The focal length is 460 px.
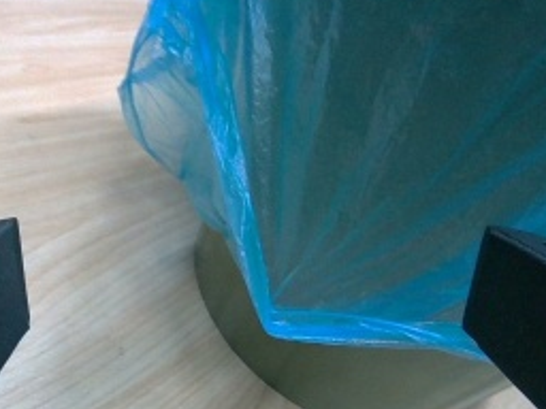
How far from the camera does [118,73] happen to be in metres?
0.353

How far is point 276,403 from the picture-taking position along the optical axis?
0.199 m

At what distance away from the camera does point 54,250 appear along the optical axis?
0.682 feet

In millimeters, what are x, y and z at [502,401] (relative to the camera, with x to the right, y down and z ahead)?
(118, 103, 256)

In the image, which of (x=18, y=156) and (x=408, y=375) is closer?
(x=408, y=375)

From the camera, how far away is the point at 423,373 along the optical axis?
17.6 cm

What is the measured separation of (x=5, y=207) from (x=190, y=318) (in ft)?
0.356

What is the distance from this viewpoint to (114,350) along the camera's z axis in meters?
0.185

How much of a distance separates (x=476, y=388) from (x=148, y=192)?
0.187 metres

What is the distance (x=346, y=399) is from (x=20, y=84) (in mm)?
276

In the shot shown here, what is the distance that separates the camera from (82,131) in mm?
283

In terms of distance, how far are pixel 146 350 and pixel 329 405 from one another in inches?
3.19

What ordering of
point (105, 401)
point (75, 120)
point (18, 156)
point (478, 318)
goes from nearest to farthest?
point (478, 318) → point (105, 401) → point (18, 156) → point (75, 120)

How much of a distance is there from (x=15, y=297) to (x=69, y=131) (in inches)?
8.53

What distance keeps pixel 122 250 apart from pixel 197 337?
5.9cm

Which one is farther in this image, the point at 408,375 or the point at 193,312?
the point at 193,312

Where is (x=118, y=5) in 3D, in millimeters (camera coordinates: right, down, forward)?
(-154, -199, 450)

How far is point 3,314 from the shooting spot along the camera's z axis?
8.0cm

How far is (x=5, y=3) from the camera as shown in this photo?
1.208 feet

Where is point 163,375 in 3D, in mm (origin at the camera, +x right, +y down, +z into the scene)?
(-46, 72, 186)

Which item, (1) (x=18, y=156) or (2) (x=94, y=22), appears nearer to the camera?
(1) (x=18, y=156)

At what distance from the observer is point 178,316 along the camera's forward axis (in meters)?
0.211

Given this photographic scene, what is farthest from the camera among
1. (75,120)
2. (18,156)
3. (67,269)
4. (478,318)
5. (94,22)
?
(94,22)
